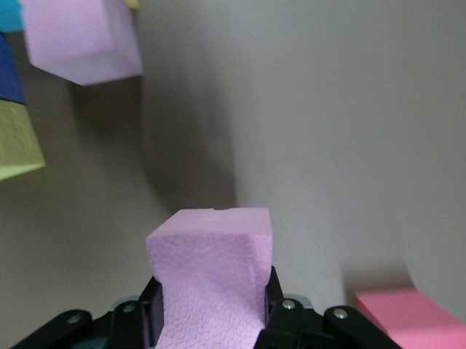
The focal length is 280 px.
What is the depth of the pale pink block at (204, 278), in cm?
13.4
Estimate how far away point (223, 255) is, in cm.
13.0
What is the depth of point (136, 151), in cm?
26.0
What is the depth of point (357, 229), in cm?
26.3
